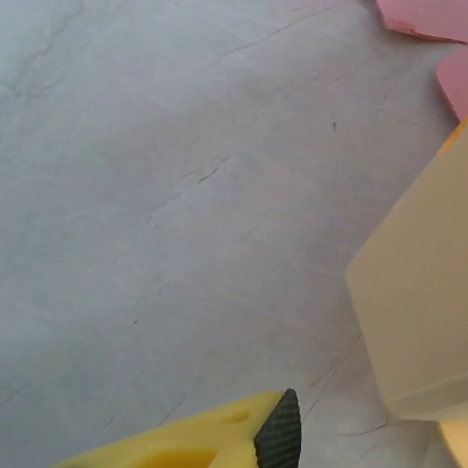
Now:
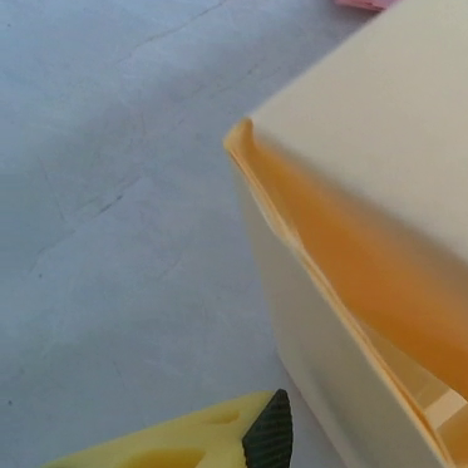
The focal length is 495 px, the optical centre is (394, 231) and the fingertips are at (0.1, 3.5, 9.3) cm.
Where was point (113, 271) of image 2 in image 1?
[211, 227]
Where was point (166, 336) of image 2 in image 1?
[254, 281]
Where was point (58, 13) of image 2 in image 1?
[163, 26]
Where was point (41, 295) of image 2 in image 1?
[156, 242]
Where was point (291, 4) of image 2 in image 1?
[347, 29]
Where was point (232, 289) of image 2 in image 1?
[306, 247]
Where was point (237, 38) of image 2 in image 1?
[304, 52]
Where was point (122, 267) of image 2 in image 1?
[218, 225]
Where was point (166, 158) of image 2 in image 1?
[251, 142]
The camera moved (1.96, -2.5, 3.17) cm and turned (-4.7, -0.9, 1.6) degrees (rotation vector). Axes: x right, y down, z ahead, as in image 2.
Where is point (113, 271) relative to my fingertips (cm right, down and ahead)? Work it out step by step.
In image 1: (211, 227)
Lens distortion: small
Without the rotation = (211, 227) rotated by (4.7, 0.9, -1.6) degrees = (219, 191)
Parallax in x = 219 - 113 = 106 px
Pixels from centre = 219 - 394 = -175 px
Depth = (focal length × move right - pixels from centre × move ahead) / parallax = (495 × 1.96 - (-175) × 3.17) / 106 = (970.2 - (-554.75)) / 106 = 1524.95 / 106 = 14.4 cm
Right of the camera = (x - centre x) × depth / focal length = (113 - 394) × 14.4 / 495 = -8.2 cm
Down from the camera = (y - centre y) × depth / focal length = (271 - 231) × 14.4 / 495 = 1.2 cm
Offset = (right, down, depth) - fingertips = (-8.2, 1.2, 14.4) - (0.1, 3.5, 9.3) = (-8.3, -2.3, 5.1) cm
Is that point where the fingertips would close? no
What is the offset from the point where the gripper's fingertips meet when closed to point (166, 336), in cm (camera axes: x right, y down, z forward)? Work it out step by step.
In image 1: (254, 281)
Lens distortion: small
Without the rotation = (254, 281) rotated by (4.7, 0.9, -1.6) degrees = (264, 244)
Parallax in x = 264 - 166 = 98 px
Pixels from centre = 264 - 394 = -130 px
Depth = (focal length × move right - pixels from centre × move ahead) / parallax = (495 × 1.96 - (-130) × 3.17) / 98 = (970.2 - (-412.1)) / 98 = 1382.3 / 98 = 14.1 cm
Right of the camera = (x - centre x) × depth / focal length = (166 - 394) × 14.1 / 495 = -6.5 cm
Down from the camera = (y - centre y) × depth / focal length = (336 - 231) × 14.1 / 495 = 3.0 cm
Offset = (right, down, depth) - fingertips = (-6.5, 3.0, 14.1) - (0.1, 3.5, 9.3) = (-6.6, -0.5, 4.8) cm
Is that point where the fingertips would close? no
